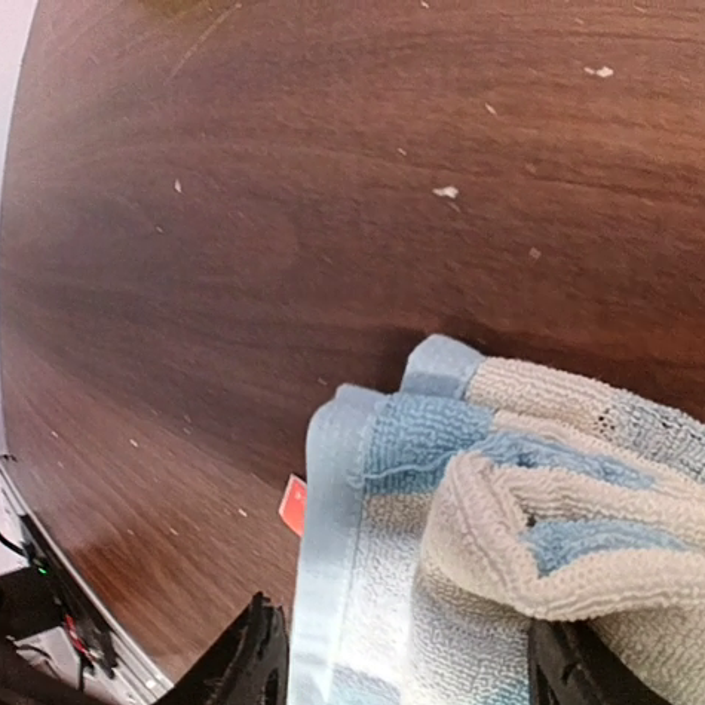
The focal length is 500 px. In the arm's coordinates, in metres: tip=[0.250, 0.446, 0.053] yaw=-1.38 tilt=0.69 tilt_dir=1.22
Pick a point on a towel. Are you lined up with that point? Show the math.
Towel: pixel (497, 496)
Where the gripper would land if lowered straight down: (422, 609)
Gap right in the picture ≈ 0.017 m
Gap up in the picture ≈ 0.029 m
Picture right, in the arm's axes = (cos(yaw), sin(yaw)) = (cos(-1.38), sin(-1.38)) = (0.190, -0.982)
Picture up, in the arm's axes = (-sin(yaw), cos(yaw)) = (0.982, 0.190)
Move = gap right × picture right + gap up × picture up = 0.017 × (0.190, -0.982) + 0.029 × (0.982, 0.190) = (0.032, -0.011) m
Goal = tip + move = (0.250, 0.446) + (0.032, -0.011) = (0.282, 0.435) m
Distance to move = √(0.032² + (-0.011)²) = 0.034 m
Lined up (within 0.02 m)? 0.034 ≥ 0.02, so no
